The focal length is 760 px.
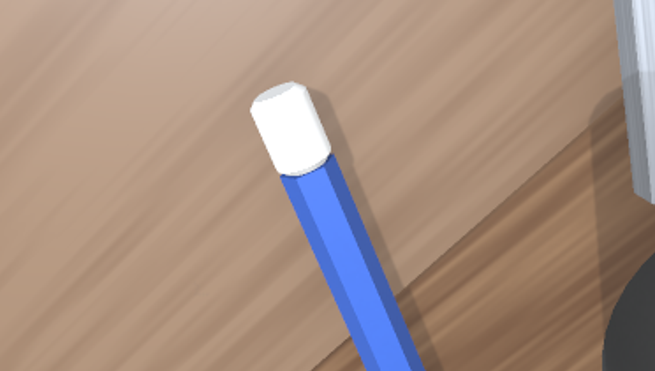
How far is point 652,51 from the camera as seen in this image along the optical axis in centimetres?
9.8

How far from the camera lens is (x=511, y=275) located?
0.12 metres

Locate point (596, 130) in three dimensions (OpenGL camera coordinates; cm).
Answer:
(3.6, 0.7, -11.0)

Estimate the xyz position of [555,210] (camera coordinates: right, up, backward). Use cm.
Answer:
(3.1, -0.3, -11.3)

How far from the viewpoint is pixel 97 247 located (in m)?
0.10

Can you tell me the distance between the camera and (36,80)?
9.4 centimetres

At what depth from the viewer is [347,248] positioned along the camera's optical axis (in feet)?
0.33

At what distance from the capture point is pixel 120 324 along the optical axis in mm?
107

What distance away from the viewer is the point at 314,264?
0.356ft

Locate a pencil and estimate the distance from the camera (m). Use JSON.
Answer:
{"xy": [379, 333], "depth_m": 0.105}

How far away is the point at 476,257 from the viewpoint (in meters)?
0.11
